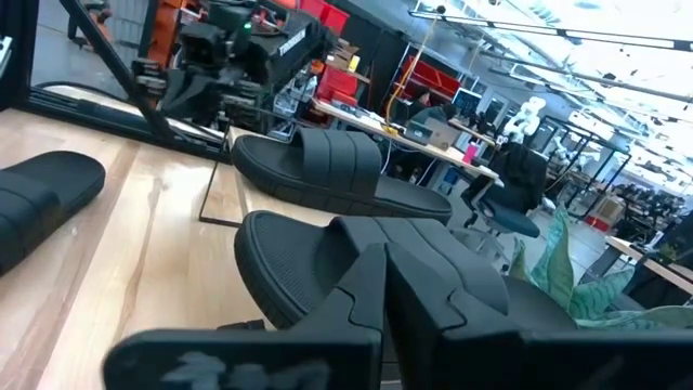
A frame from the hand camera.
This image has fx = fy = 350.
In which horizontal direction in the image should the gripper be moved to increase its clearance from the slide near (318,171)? right
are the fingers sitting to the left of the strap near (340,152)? no
